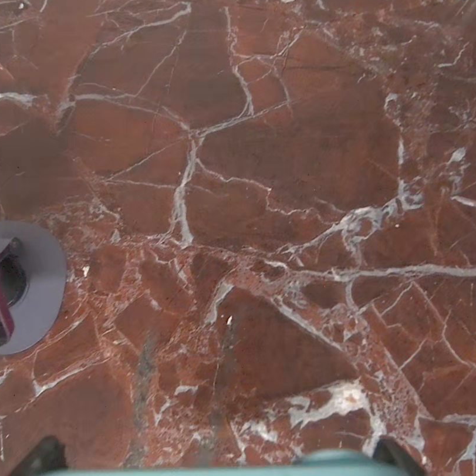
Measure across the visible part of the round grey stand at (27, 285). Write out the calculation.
Real size ≈ 7.9 cm
Opposite edges: (20, 221), (34, 344)
Size in pixels = √((34 - 20)² + (344 - 221)²) = 124 px
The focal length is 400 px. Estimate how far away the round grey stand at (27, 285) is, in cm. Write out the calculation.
Depth = focal length · real size / size in pixels = 400 · 7.9 / 124 = 25.5 cm
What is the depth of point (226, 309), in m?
0.265
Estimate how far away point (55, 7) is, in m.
0.325
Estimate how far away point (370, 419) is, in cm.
24.9
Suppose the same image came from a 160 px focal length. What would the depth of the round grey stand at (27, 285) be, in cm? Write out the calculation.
Depth = focal length · real size / size in pixels = 160 · 7.9 / 124 = 10.2 cm
